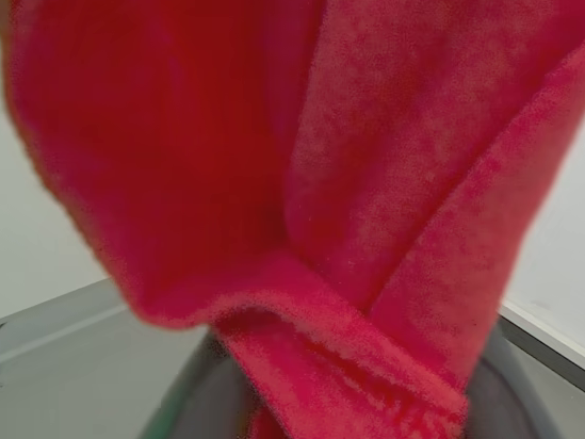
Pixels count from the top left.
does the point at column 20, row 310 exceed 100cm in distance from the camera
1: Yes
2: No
2

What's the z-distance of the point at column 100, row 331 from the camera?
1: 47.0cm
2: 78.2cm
2

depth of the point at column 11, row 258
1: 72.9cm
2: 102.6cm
1

